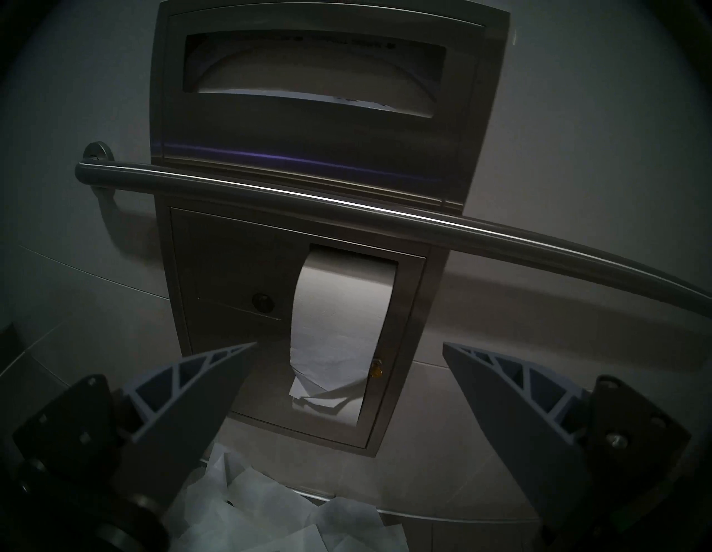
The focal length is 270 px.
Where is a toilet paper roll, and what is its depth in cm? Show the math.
Pixel: (350, 343)
Edge pixels: (291, 322), (376, 345)
Span in the image = sqrt((376 - 291)**2 + (345 - 322)**2) = 88 px
Physical span ~ 11.7 cm
Distance = focal length * physical span / span in the image = 270 * 11.7 / 88 = 35.9 cm
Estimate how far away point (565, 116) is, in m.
0.255
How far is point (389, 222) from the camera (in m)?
0.276
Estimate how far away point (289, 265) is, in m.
0.382
